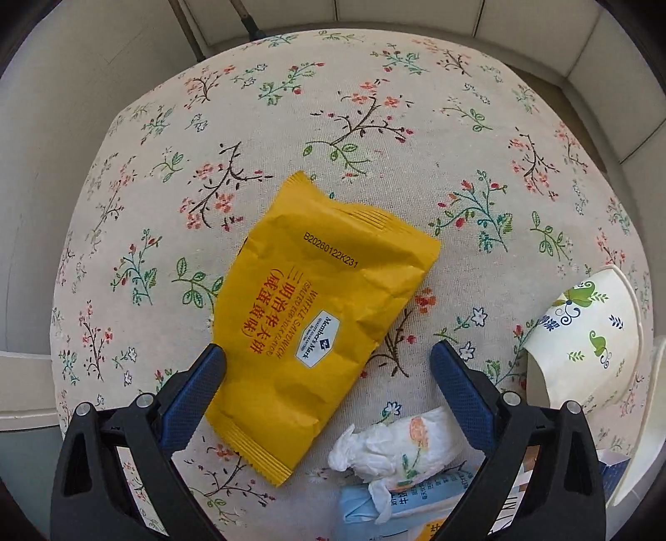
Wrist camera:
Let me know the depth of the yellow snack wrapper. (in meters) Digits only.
0.106
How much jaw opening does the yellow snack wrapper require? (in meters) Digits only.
0.069
